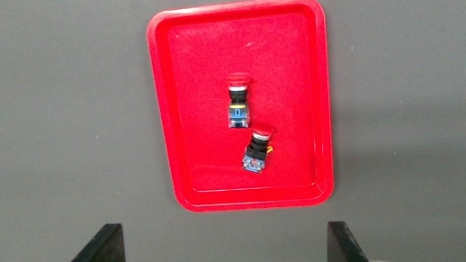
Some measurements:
<question>What's the sideways correction so the jaws line up with the shallow red plastic tray near 271,40?
a) 4.3 centimetres to the left b) 4.3 centimetres to the right</question>
<answer>b)</answer>
<question>How far is the shallow red plastic tray near 271,40 in front of your fingers, counting only the gripper's forward direction?
a) 38.7 centimetres b) 66.7 centimetres</question>
<answer>a)</answer>
